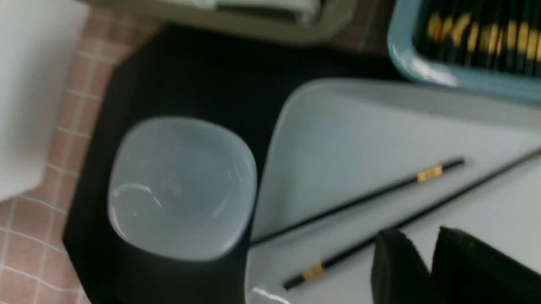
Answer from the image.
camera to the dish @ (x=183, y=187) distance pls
35.4 centimeters.
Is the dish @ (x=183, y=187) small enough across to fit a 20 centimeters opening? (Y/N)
Y.
